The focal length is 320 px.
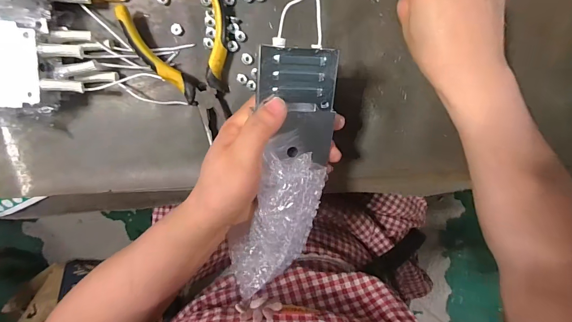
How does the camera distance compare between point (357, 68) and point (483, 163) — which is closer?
point (483, 163)

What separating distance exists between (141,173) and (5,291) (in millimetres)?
1377

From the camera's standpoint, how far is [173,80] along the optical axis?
0.913 ft

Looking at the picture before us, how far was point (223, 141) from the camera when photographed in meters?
0.231

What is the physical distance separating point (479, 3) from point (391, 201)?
0.939 ft

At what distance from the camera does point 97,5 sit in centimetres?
28.7

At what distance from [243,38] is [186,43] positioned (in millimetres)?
53

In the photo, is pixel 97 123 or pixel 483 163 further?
pixel 97 123

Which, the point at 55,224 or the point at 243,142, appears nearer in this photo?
the point at 243,142

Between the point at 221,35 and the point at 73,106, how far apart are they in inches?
5.95

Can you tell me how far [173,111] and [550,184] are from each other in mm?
322

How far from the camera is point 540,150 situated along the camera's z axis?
24.4cm

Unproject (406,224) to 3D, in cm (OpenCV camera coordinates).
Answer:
(17.0, 8.9, 45.1)

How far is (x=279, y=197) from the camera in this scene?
0.257 metres

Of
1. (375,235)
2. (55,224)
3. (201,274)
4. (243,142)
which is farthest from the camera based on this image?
(55,224)

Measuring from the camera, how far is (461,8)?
224mm

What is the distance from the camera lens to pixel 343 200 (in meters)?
0.419

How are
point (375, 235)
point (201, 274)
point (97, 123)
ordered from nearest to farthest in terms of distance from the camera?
point (97, 123) < point (201, 274) < point (375, 235)

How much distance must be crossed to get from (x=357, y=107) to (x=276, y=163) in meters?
0.115

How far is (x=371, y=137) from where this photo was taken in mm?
311

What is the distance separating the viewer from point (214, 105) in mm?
290

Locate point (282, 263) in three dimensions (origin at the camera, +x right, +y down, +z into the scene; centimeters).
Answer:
(-0.3, 8.8, 27.7)

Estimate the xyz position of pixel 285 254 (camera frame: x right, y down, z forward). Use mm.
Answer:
(-1, 80, 274)
